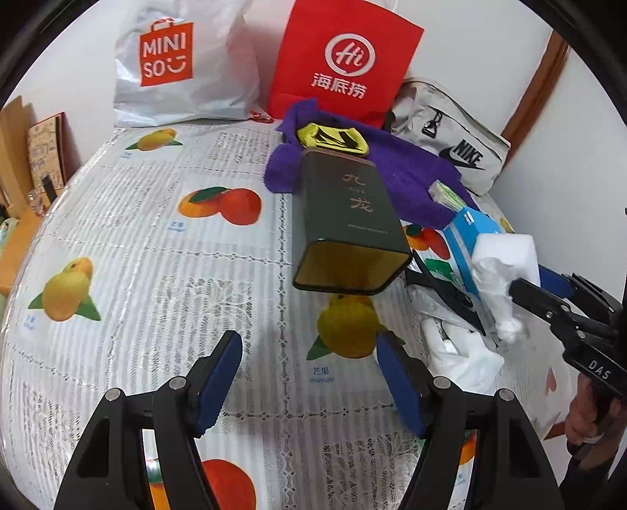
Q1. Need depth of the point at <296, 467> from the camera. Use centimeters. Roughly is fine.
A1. approx. 12 centimetres

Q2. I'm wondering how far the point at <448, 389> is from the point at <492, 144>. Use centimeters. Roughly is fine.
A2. approx. 62 centimetres

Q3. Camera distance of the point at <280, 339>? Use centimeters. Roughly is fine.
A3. approx. 16 centimetres

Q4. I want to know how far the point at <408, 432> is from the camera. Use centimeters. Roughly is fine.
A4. approx. 14 centimetres

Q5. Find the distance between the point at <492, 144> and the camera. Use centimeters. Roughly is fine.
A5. approx. 39 centimetres

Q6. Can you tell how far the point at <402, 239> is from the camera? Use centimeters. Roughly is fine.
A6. approx. 16 centimetres

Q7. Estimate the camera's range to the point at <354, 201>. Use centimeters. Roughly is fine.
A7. approx. 17 centimetres

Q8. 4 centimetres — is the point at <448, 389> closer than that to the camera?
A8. no

